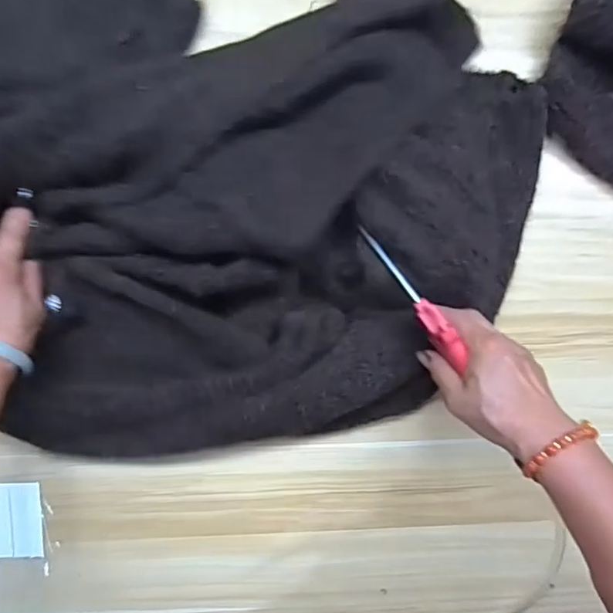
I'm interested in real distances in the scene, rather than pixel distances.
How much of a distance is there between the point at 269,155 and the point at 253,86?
0.057m

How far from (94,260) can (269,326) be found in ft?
0.546

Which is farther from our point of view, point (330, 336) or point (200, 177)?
point (330, 336)

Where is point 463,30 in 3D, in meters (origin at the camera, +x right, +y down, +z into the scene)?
(0.121, -0.211, 0.432)

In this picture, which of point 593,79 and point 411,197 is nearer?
point 411,197

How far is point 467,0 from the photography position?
49.5 cm

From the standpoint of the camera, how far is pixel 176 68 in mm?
423

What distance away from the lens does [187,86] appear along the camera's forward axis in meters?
0.412

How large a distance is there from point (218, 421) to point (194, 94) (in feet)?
0.878

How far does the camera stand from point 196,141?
1.338 feet

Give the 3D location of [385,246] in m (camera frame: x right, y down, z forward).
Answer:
(0.066, -0.047, 0.445)

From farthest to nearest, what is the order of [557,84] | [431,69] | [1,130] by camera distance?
[557,84] → [431,69] → [1,130]

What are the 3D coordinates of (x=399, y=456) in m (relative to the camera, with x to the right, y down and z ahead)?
(0.090, 0.149, 0.483)

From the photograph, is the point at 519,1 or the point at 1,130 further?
the point at 519,1

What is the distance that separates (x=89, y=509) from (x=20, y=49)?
0.407m

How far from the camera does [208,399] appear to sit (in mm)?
448

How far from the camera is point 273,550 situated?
0.484 meters

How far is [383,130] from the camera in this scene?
0.432 m

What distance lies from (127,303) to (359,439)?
0.255m

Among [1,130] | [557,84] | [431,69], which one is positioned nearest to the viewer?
[1,130]

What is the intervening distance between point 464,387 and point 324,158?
0.695 feet

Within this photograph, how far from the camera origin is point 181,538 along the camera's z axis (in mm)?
476

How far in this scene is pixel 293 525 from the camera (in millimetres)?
486
